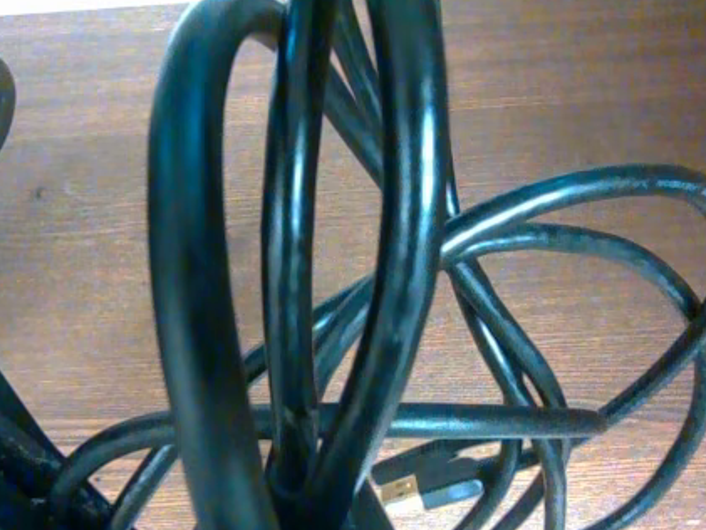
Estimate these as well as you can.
> is the spot at pixel 62,331 closer than 9 in to the camera
Yes or no?
No.
> how far is it the spot at pixel 369,430 to the spot at pixel 17,192
18.2 in.
> Depth estimate for the spot at pixel 46,108, please.
18.1 in.
> What's the distance from my viewpoint to the spot at pixel 562,64?
20.3 in.
> Tell me the distance between the camera and the spot at pixel 49,135.
17.7 in.
> The spot at pixel 369,430 and the spot at pixel 624,274: how much farther off is the second one?
14.5 in.
> If I'm looking through this camera, how far away is the spot at pixel 17,192?
16.8 in.
